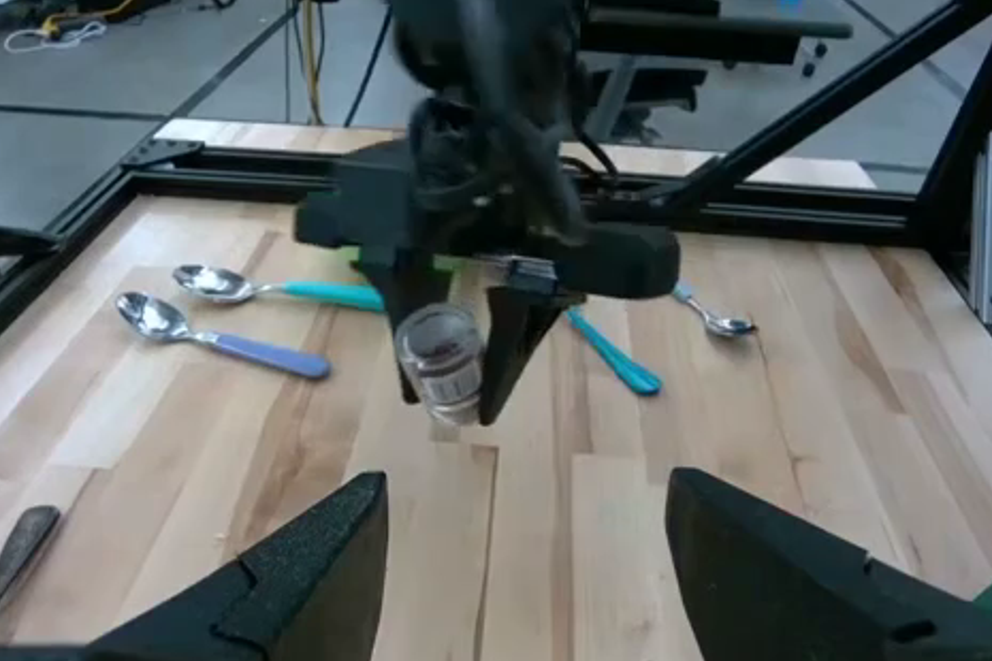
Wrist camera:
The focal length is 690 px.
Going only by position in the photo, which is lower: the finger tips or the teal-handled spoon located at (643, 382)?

The finger tips.

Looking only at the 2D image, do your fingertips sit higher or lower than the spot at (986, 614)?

Higher.

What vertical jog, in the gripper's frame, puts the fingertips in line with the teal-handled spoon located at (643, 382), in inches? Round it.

Down 4 inches.

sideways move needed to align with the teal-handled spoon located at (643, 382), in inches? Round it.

Right 4 inches.

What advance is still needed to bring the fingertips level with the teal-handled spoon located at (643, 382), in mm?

Around 335 millimeters.

